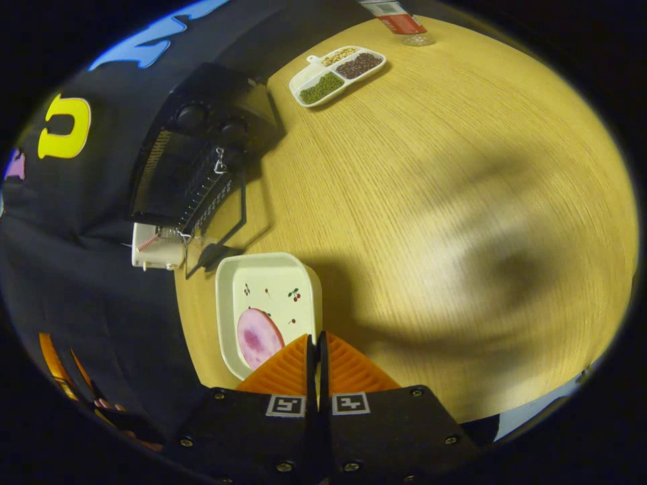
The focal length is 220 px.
Q1. Does the camera see the spot at pixel (271, 96) from a shorter distance than the wooden table @ (433, 201)?
1) Yes 2) No
A1. 2)

Q2. Need depth of the spot at pixel (189, 386) from the camera.
1) 131.9 cm 2) 81.7 cm 3) 31.4 cm 4) 50.7 cm
A2. 4)

Q3. Seen from the camera, which is farther off, the spot at pixel (441, 368) or the spot at pixel (179, 364)?
1) the spot at pixel (441, 368) 2) the spot at pixel (179, 364)
A3. 2)

Q4. Distance of the spot at pixel (397, 104) relative to the wooden table @ (433, 201)?
1) 3.3 cm 2) 1.7 cm 3) 13.1 cm 4) 6.6 cm
A4. 3)

